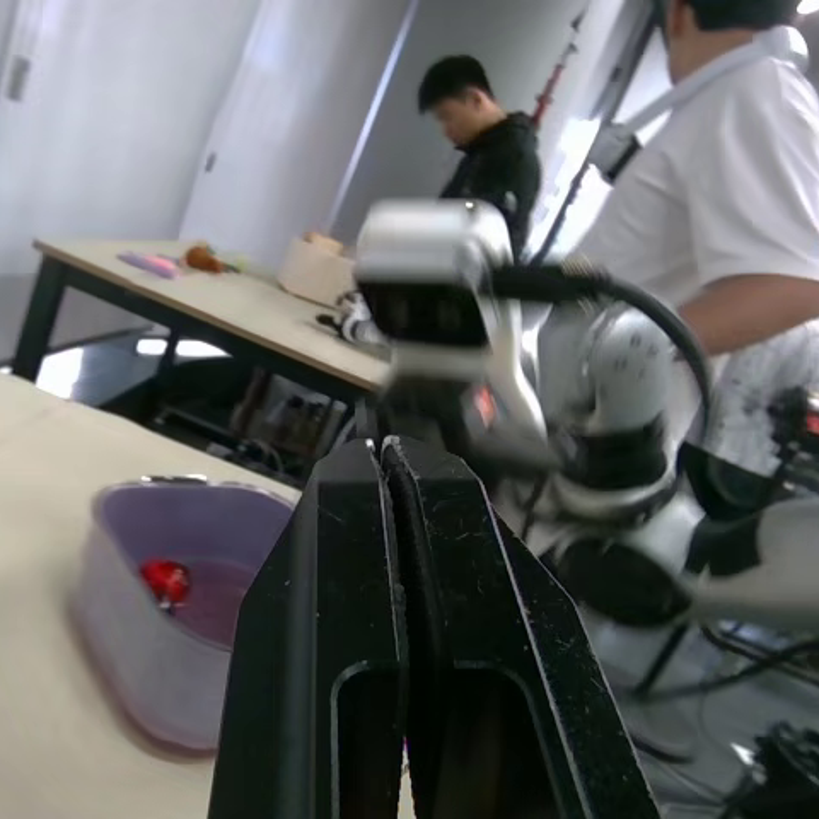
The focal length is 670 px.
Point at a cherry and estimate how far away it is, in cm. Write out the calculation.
Location: (164, 580)
Opposite edges: (155, 560), (182, 601)
Apparent size = √((182 - 155)² + (601 - 560)²) = 49 px
True size ≈ 3.0 cm
Depth = focal length · true size / apparent size = 670 · 3.0 / 49 = 41.0 cm
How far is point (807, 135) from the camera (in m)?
0.841
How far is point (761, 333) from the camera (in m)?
0.837
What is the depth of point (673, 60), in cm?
92.0
